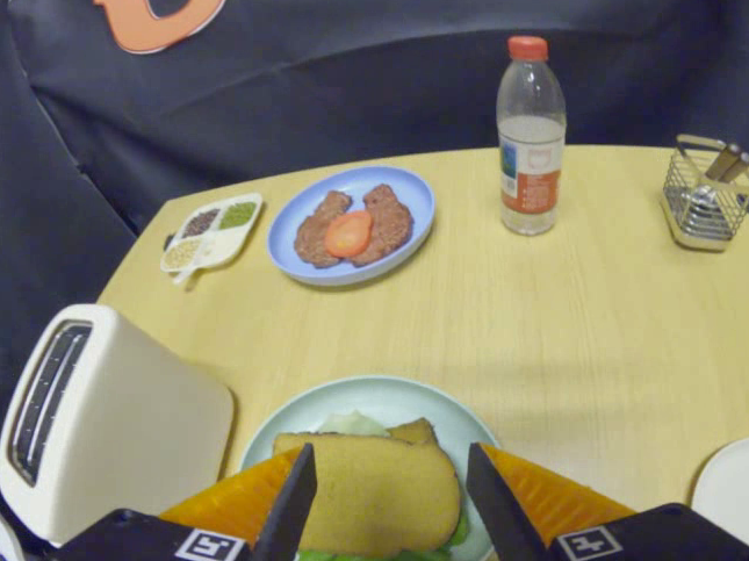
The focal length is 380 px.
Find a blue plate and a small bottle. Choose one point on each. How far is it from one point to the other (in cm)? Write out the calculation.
Blue plate: pixel (360, 179), depth ≈ 49.9 cm
Small bottle: pixel (530, 98), depth ≈ 26.0 cm
Gap across the image ≈ 16.1 cm
Depth gap = 49.9 - 26.0 = 23.9 cm
Total distance = √(gap across the image² + depth gap²) = √(16.1² + 23.9²) = 28.8 cm
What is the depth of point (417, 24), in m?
0.46
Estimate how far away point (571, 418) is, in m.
0.25
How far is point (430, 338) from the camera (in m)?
0.34
